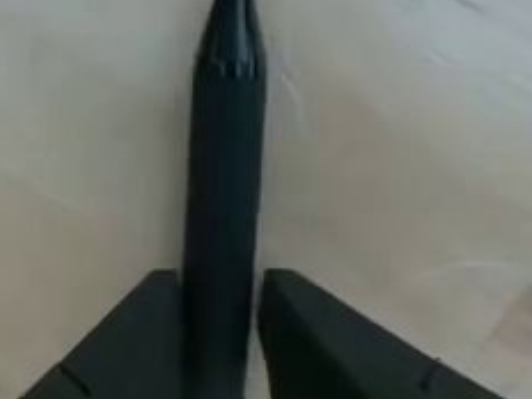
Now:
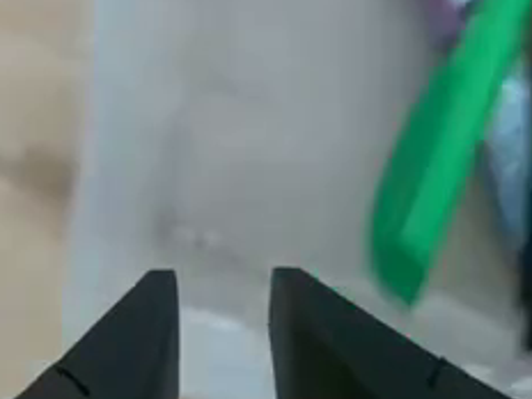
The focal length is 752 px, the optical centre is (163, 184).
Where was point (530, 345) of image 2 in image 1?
out of view
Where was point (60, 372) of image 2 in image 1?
on the gripper
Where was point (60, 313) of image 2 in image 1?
out of view
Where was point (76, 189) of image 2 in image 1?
out of view
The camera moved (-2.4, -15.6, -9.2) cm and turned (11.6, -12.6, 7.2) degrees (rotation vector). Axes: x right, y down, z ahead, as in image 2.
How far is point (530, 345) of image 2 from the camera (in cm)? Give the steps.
In image 1: out of view, so can't triangulate
Estimated depth ≈ 16.4 cm
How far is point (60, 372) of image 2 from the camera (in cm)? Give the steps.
In image 1: it moves with the camera, so can't triangulate
Estimated depth ≈ 7.4 cm
